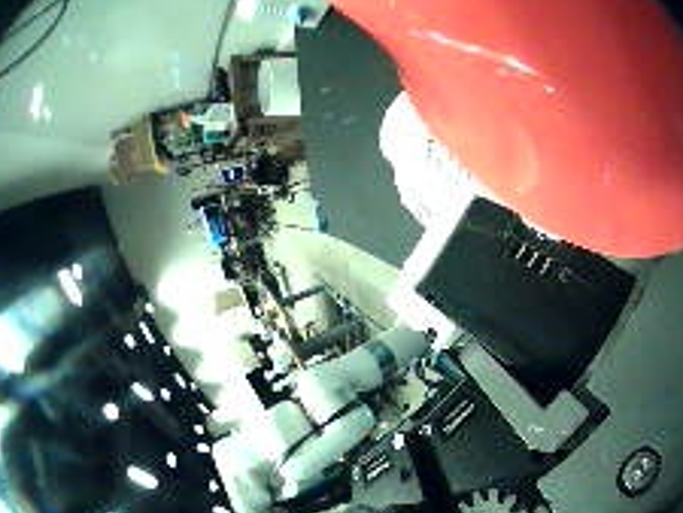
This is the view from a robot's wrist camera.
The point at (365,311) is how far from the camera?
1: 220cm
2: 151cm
1: 220cm
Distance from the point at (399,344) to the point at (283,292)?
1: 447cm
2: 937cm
1: 447cm
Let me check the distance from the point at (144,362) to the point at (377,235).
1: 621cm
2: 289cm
1: 621cm
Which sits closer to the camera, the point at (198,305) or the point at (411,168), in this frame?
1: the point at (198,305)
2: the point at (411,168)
2: the point at (411,168)
